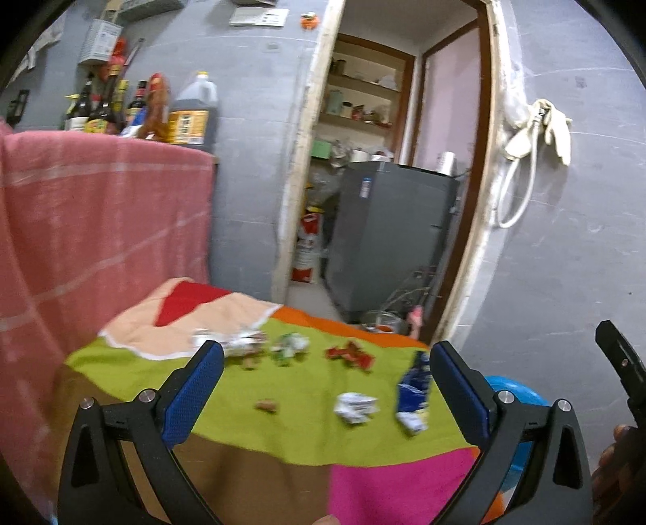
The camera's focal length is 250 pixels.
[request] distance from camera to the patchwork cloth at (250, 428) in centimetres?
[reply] 18.5
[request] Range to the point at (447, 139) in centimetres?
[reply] 124.6
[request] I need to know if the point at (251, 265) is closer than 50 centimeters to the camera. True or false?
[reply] false
